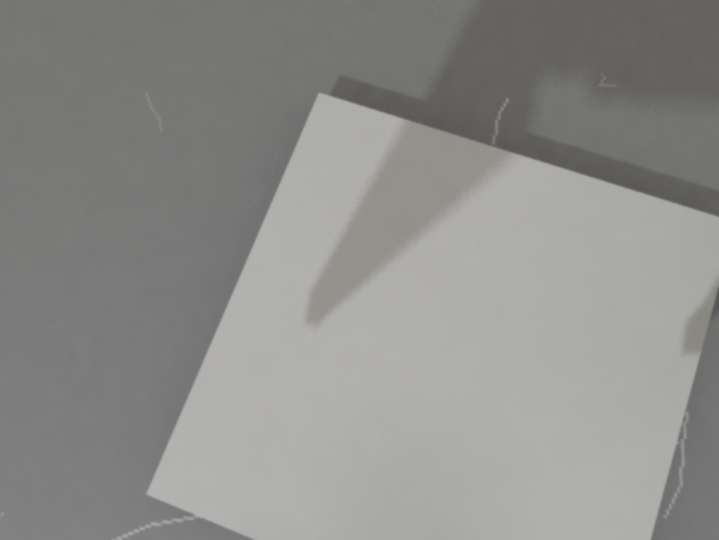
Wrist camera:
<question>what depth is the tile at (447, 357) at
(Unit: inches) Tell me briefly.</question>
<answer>It's roughly 6.7 inches from the lens.</answer>
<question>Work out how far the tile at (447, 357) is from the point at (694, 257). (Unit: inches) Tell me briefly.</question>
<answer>I get 2.4 inches.</answer>
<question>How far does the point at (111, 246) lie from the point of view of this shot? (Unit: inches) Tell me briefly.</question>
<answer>The camera is 7.5 inches from the point at (111, 246).</answer>
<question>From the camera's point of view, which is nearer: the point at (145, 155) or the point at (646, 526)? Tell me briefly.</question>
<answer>The point at (646, 526) is the nearer one.</answer>
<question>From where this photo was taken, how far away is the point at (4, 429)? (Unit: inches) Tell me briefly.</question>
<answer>Close to 7.1 inches.</answer>
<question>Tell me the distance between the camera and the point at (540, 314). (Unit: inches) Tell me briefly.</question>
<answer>Around 6.7 inches.</answer>
